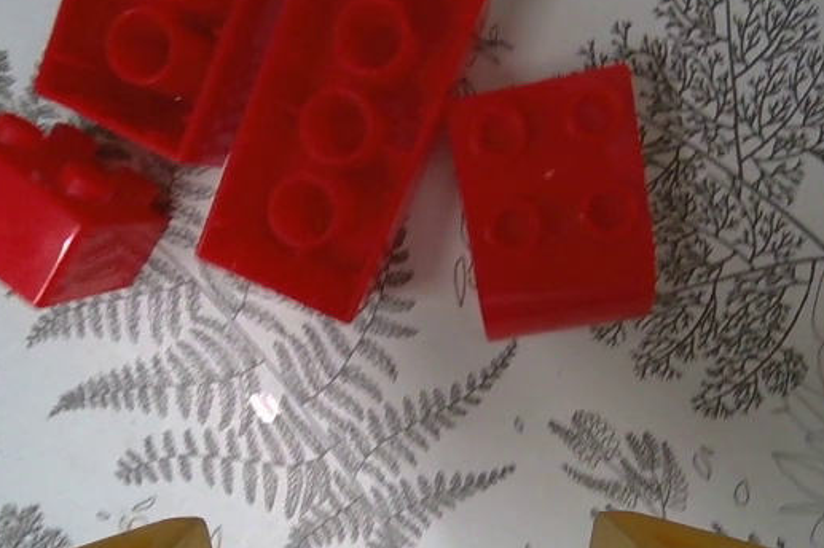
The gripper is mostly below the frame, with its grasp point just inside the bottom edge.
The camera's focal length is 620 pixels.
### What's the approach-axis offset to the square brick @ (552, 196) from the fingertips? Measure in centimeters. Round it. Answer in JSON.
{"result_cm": 4}

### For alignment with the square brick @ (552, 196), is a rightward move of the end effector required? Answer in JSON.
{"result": true}

